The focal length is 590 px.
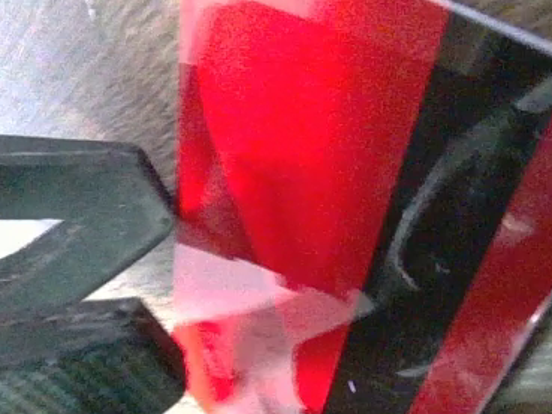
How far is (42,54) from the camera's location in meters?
0.11

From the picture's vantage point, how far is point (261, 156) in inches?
2.79

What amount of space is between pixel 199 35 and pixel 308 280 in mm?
32

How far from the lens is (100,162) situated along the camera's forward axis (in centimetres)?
8.5

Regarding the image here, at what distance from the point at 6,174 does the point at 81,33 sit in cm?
2.6

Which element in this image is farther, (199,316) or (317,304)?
(199,316)

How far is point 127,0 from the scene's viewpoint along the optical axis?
83 mm

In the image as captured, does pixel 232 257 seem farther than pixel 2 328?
Yes

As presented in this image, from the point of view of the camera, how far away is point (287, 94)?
6.4 centimetres

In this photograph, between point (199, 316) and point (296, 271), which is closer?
point (296, 271)

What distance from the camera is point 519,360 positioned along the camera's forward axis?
0.06 metres

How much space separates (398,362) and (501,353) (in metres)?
0.01

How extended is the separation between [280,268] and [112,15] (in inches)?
1.76

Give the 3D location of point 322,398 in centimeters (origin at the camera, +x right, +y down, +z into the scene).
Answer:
(0.6, 2.6, 7.7)

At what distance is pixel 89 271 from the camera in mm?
97

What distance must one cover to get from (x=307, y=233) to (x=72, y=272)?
0.05 metres

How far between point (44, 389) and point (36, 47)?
70 mm

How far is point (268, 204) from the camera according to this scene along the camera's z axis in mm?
73

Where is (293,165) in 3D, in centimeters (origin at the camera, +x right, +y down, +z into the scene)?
(0.2, -0.5, 6.7)

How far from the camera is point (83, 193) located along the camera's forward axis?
87 millimetres

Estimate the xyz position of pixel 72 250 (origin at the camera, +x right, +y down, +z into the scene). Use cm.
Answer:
(-3.3, 0.7, 9.4)
